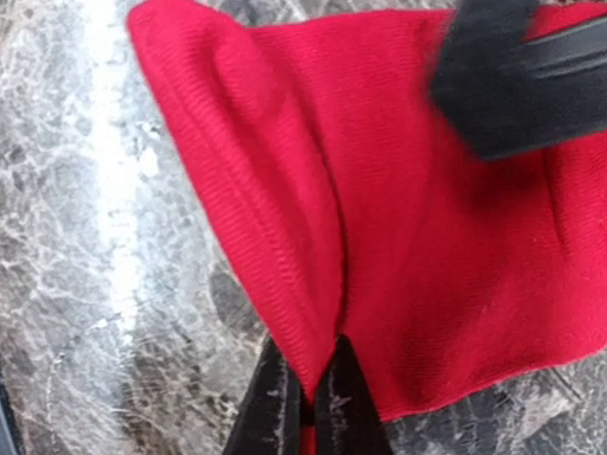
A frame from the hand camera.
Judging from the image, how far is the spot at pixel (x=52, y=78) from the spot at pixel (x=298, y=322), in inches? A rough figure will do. approximately 3 in
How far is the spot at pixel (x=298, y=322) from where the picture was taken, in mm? approximately 75 mm
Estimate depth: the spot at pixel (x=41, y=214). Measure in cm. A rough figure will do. approximately 9 cm
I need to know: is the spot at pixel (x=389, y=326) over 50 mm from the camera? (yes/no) yes
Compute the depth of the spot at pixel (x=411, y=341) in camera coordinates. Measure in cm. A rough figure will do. approximately 9 cm
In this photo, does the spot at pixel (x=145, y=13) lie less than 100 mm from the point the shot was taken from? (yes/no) yes
